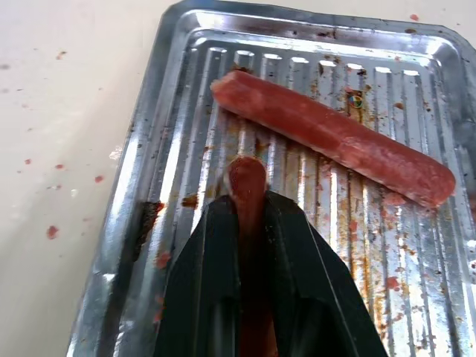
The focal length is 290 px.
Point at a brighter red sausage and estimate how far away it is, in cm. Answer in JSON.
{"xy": [335, 140], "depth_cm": 11.5}
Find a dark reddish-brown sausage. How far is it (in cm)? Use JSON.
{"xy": [247, 181], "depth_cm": 9.7}
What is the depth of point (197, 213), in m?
0.114
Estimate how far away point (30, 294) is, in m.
0.105
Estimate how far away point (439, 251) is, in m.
0.109
